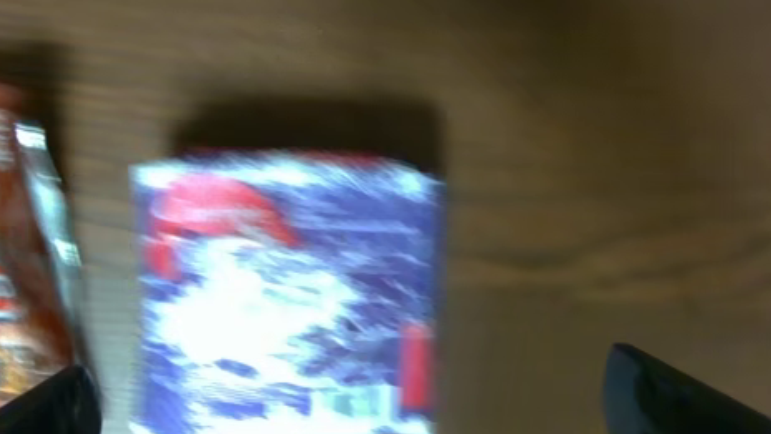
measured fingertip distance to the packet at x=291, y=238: 12.1 centimetres.
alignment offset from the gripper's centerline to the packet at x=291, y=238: 1.8 centimetres left, 3.0 centimetres down.
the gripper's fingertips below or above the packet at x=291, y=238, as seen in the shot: Below.
